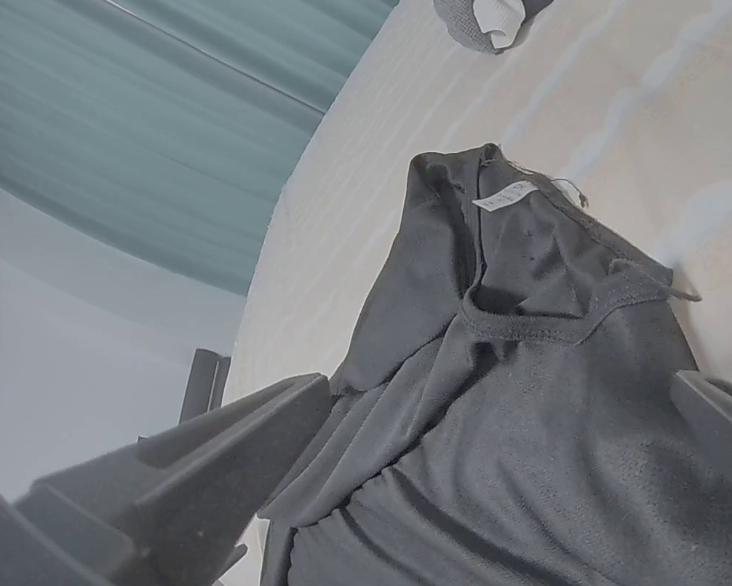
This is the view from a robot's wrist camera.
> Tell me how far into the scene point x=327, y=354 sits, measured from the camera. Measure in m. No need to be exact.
0.44 m.
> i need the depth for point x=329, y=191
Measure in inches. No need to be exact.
29 in.
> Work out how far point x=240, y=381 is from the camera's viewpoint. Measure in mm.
989 mm.
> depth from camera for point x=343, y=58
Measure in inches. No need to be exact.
58 in.
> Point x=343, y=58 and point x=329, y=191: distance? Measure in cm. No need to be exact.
112 cm.
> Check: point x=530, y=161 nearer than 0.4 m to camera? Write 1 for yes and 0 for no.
1
